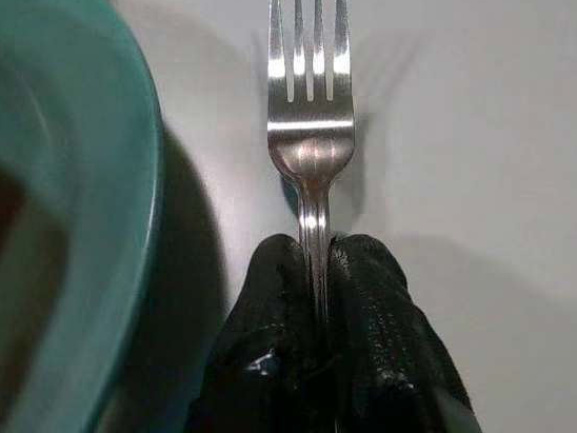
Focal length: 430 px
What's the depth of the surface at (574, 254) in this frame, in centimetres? 10.3
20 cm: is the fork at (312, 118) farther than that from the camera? No
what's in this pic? Two black gripper fingers are holding a metal fork over a pale surface, with part of a rounded teal dish on the left.
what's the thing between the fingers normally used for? It's used for picking up and eating food.
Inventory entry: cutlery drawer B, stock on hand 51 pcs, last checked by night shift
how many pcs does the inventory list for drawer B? 51 pcs
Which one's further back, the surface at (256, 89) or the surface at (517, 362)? surface at (256, 89)
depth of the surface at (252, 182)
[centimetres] 11.7
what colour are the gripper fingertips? They're black.
